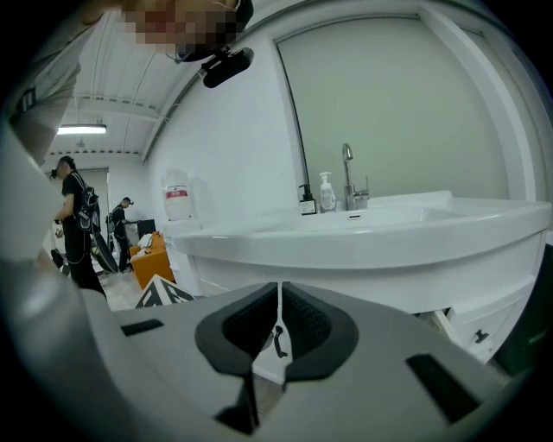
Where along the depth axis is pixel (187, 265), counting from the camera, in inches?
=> 38.7 in
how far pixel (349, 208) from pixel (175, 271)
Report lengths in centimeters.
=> 141.4 cm
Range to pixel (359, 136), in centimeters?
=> 60.0 cm
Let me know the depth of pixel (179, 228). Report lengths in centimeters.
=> 95.2 cm
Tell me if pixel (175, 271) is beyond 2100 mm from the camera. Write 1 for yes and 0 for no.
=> 0
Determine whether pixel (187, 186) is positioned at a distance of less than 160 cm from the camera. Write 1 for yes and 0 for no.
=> 1
